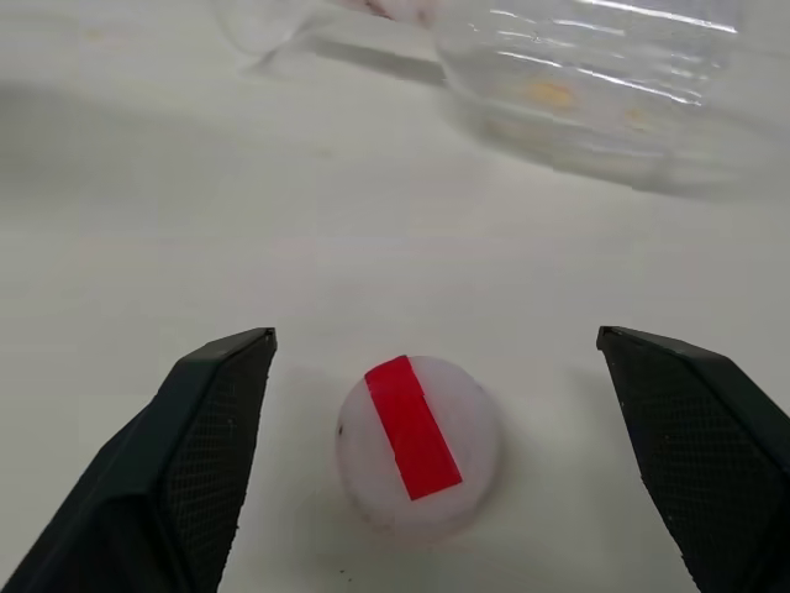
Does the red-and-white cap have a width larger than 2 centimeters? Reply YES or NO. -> YES.
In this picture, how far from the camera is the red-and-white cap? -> I'd say 9.6 centimeters.
